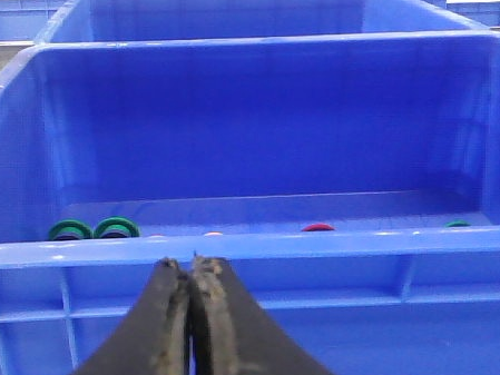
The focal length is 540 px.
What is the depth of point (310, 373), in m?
0.07
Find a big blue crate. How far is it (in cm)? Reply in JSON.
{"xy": [190, 15], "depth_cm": 80.6}
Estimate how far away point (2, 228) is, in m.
0.36
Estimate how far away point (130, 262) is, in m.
0.20
